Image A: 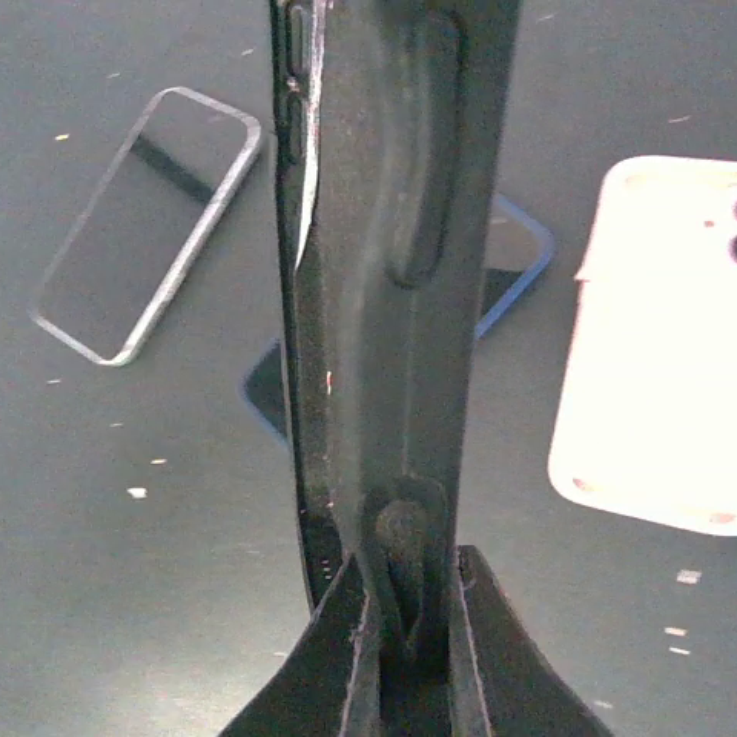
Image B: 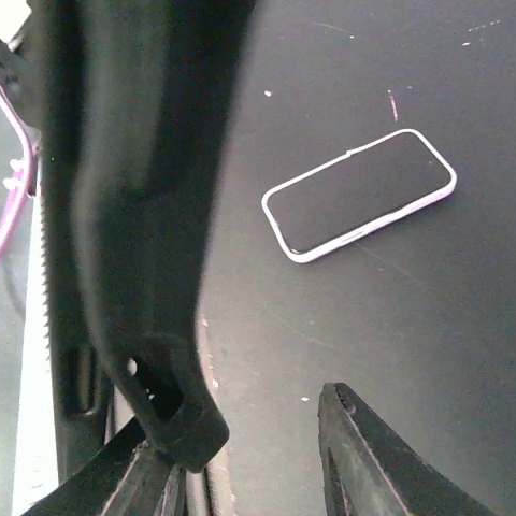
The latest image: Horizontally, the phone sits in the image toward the right.
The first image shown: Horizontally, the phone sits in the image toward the left.
